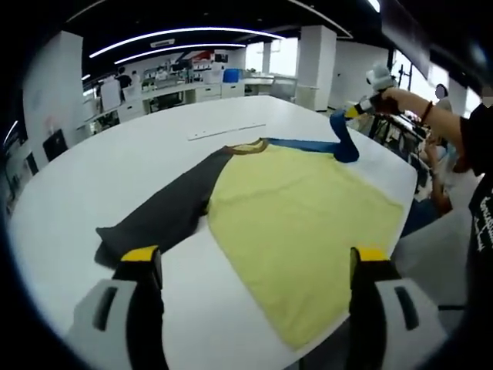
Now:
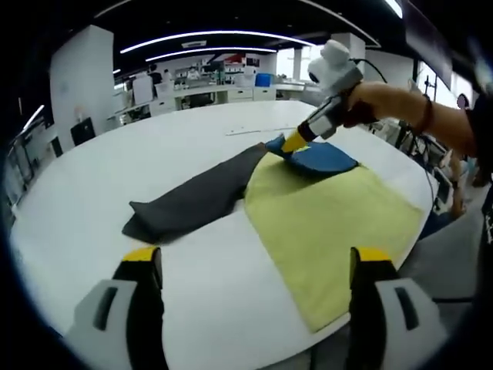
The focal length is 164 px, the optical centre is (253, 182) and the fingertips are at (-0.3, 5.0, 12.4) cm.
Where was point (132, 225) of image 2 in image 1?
[102, 253]
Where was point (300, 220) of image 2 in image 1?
[270, 231]
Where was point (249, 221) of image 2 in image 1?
[214, 240]
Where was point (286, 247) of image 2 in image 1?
[256, 264]
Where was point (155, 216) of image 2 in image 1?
[122, 241]
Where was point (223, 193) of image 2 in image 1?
[187, 209]
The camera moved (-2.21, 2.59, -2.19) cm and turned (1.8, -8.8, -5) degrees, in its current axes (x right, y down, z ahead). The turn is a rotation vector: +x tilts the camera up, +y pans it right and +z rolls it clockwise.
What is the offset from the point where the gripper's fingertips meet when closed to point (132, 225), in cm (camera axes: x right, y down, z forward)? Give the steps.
Same point in image 1: (102, 253)
Lens distortion: too large to triangulate
Depth: about 22.8 cm
Right of the camera: about -21.9 cm
Down from the camera: about 7.8 cm
Offset = (right, down, depth) - fingertips = (-21.9, 7.8, 22.8) - (-0.3, 5.0, 12.4) = (-21.6, 2.8, 10.4) cm
Between the fingers? no
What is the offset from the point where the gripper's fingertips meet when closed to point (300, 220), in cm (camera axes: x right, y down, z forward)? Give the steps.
Same point in image 1: (270, 231)
Lens distortion: small
Without the rotation = (270, 231) rotated by (-1.8, 8.8, 5) degrees = (292, 241)
Shift in y = 241 - 220 = 21 px
Pixels from centre = 241 - 182 = 59 px
Depth = (focal length * move down - pixels from centre * move ahead) / shift = (164 * 2.59 - 59 * (-2.19)) / 21 = (424.76 - (-129.21)) / 21 = 553.97 / 21 = 26.4 cm
Right of the camera: about 7.9 cm
Down from the camera: about 6.5 cm
Offset = (right, down, depth) - fingertips = (7.9, 6.5, 26.4) - (-0.3, 5.0, 12.4) = (8.2, 1.5, 14.0) cm
Between the fingers? no
